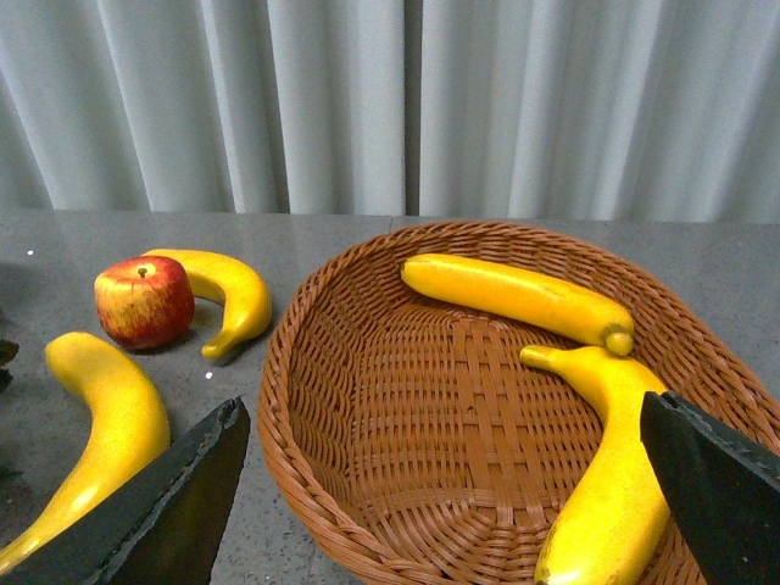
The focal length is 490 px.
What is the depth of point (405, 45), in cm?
56.0
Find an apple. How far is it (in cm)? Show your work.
Pixel: (144, 299)
Edges: (133, 257), (156, 346)
Apparent size = sqrt((156 - 133)^2 + (346 - 257)^2) = 92 px
True size ≈ 7.2 cm
Distance from the camera = focal length * true size / apparent size = 490 * 7.2 / 92 = 38.3 cm
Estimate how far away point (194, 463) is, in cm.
7.8
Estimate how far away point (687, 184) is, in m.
0.624
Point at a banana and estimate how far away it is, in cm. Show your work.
Pixel: (564, 307)
Edges: (406, 260), (633, 330)
Apparent size = sqrt((633 - 406)^2 + (330 - 260)^2) = 238 px
True size ≈ 17.7 cm
Distance from the camera = focal length * true size / apparent size = 490 * 17.7 / 238 = 36.4 cm
